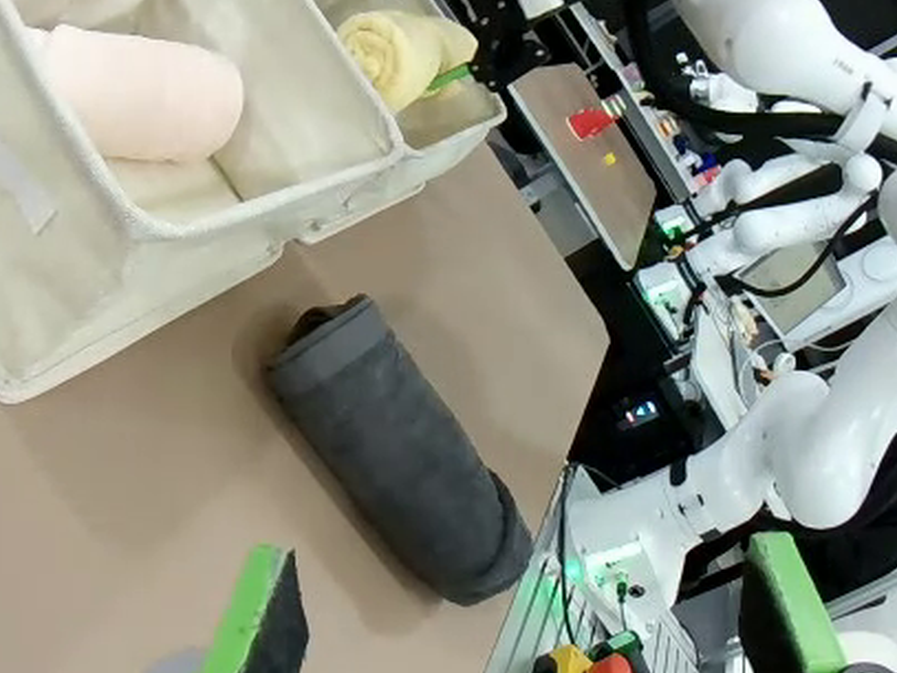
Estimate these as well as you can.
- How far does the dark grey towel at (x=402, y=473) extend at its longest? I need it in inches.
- 8.8 in.
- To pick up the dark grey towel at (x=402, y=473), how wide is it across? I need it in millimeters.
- 88 mm.
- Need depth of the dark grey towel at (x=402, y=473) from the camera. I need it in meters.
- 0.476 m.
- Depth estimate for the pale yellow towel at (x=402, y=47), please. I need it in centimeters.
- 58.4 cm.
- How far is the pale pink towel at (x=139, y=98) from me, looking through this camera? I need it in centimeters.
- 41.3 cm.
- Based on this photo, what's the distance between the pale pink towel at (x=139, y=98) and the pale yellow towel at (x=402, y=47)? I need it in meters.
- 0.231 m.
